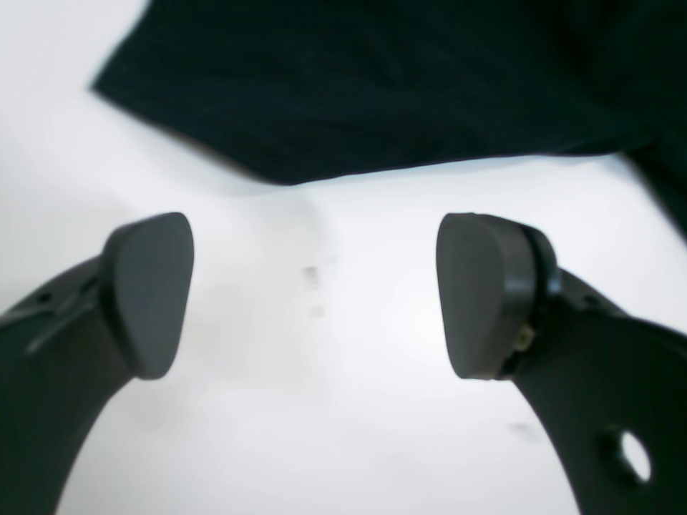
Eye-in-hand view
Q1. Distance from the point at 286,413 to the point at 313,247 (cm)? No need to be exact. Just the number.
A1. 8

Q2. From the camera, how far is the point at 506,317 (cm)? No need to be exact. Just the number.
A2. 7

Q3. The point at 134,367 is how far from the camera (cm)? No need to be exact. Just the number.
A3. 8

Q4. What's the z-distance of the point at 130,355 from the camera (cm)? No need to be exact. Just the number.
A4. 8

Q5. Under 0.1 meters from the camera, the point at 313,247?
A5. no

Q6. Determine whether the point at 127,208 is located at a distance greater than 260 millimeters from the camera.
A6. no

